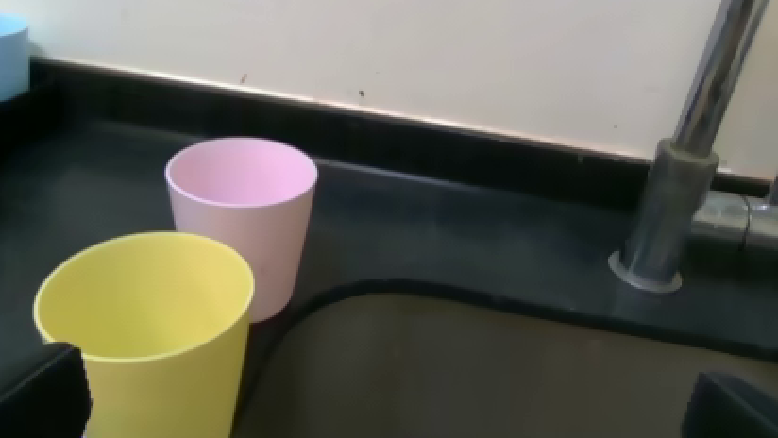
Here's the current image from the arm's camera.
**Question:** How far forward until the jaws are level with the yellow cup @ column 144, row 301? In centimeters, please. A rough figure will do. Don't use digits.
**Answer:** Fourteen centimetres

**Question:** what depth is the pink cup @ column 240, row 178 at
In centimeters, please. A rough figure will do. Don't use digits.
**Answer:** Thirty-five centimetres

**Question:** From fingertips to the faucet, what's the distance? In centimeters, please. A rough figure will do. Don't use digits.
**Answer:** Thirty-three centimetres

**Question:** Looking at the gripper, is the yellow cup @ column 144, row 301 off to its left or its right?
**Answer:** Left

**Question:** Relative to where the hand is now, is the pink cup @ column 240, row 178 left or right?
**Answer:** Left

